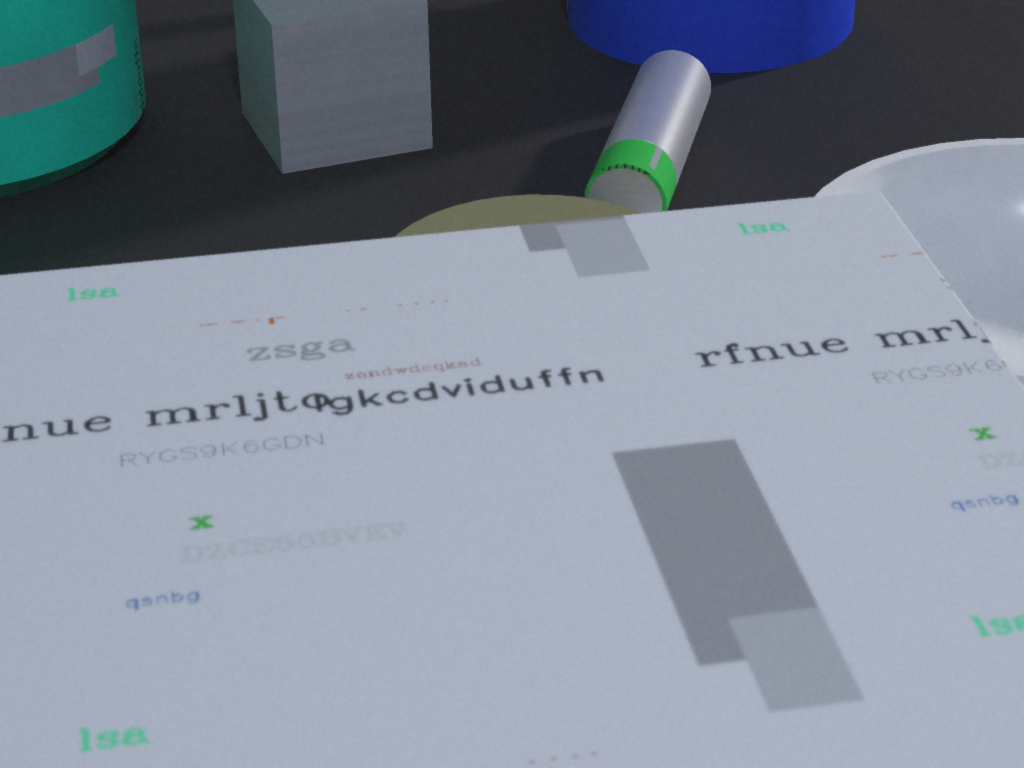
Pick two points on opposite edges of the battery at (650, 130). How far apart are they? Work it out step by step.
True size ≈ 1.8 cm
Edges: (617, 118), (690, 146)
Size in the image = sqrt((690 - 617)^2 + (146 - 118)^2) = 78 px
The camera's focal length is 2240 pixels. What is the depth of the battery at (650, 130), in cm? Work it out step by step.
Depth = focal length * true size / size in the image = 2240 * 1.8 / 78 = 51.7 cm
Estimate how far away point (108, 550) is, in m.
0.29
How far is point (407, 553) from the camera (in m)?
0.29
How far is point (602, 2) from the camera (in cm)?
57.6
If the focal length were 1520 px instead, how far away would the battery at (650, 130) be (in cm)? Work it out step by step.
Depth = focal length * true size / size in the image = 1520 * 1.8 / 78 = 35.1 cm
